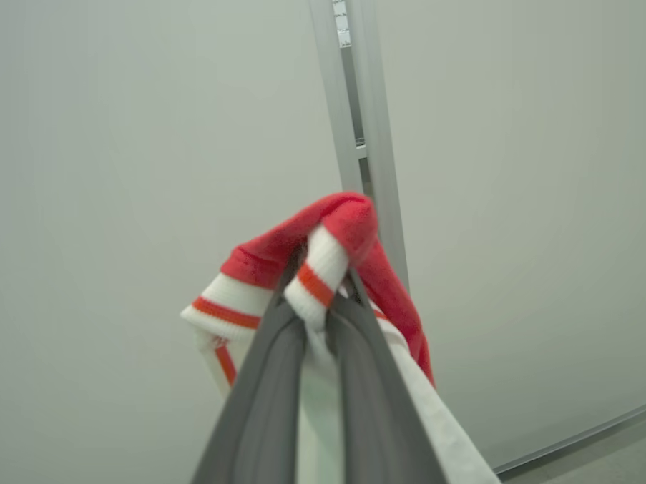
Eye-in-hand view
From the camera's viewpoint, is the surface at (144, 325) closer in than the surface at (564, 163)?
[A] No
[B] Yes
[B] Yes
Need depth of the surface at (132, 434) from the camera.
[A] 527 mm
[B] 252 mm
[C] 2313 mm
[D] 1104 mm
[A] 527 mm
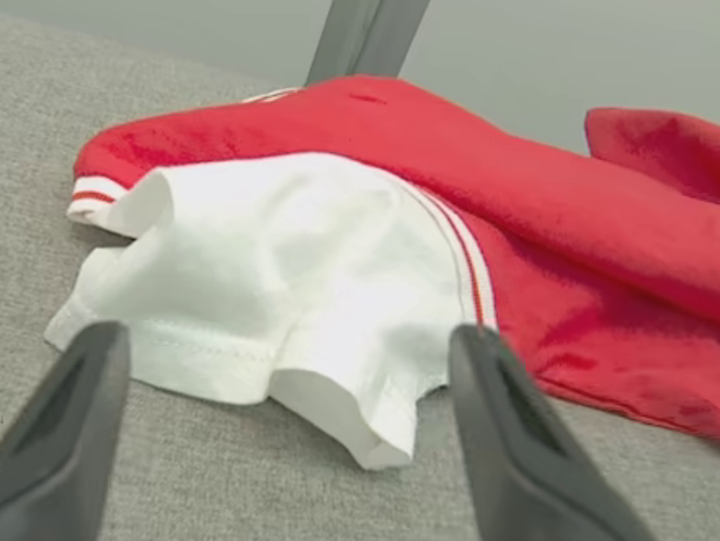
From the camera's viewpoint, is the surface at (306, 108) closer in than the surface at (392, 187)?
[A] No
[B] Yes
[A] No
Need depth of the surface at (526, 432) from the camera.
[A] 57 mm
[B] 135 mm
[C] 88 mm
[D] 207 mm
[C] 88 mm
